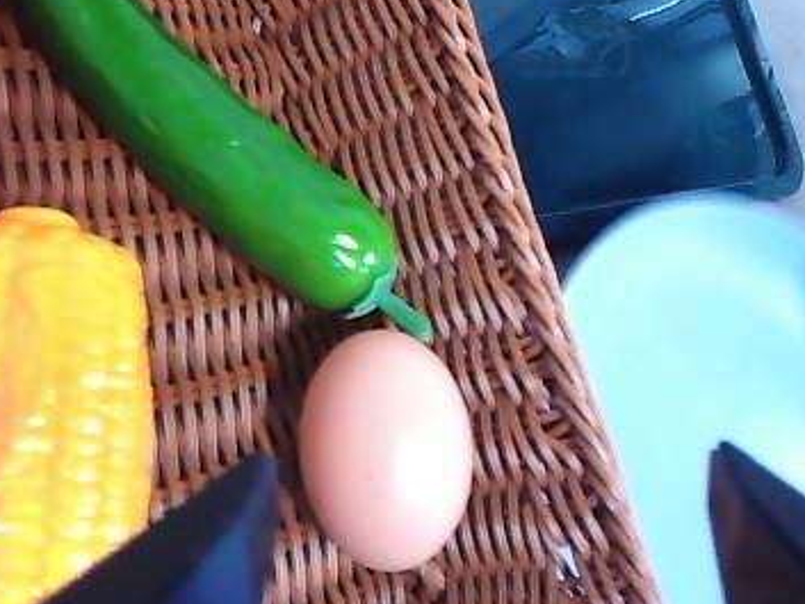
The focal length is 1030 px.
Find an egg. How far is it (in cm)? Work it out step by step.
Position in the image: (384, 441)
Edge pixels: (386, 331), (386, 570)
Size in the image = 570 − 331 = 239 px
Actual size ≈ 5.9 cm
Distance from the camera = focal length × actual size / size in the image = 1030 × 5.9 / 239 = 25.4 cm
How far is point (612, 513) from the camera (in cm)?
27.4
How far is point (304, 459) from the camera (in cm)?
25.6
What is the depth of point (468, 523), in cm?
28.7
